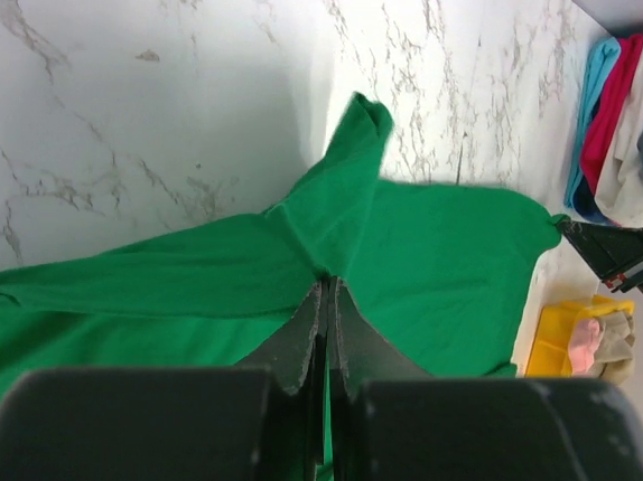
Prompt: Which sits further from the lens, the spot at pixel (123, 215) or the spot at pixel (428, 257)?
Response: spot at pixel (428, 257)

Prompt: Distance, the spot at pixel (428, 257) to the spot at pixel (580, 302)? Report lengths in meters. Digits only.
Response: 0.468

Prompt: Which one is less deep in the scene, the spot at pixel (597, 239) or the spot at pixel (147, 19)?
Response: spot at pixel (147, 19)

